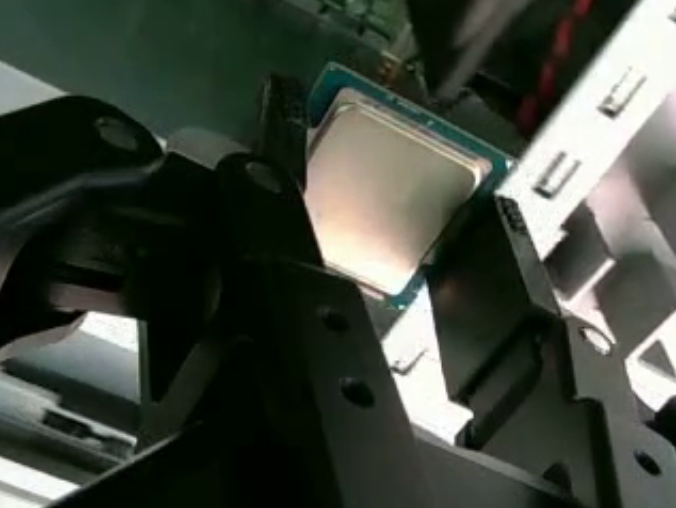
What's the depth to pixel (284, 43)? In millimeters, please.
286 mm.
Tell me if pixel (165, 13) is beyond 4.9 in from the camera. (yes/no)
Yes.
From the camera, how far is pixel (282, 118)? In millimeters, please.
135 mm.
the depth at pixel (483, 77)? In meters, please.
0.187 m.
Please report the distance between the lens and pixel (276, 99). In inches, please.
5.5 in.
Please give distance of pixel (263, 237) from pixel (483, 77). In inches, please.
4.0 in.
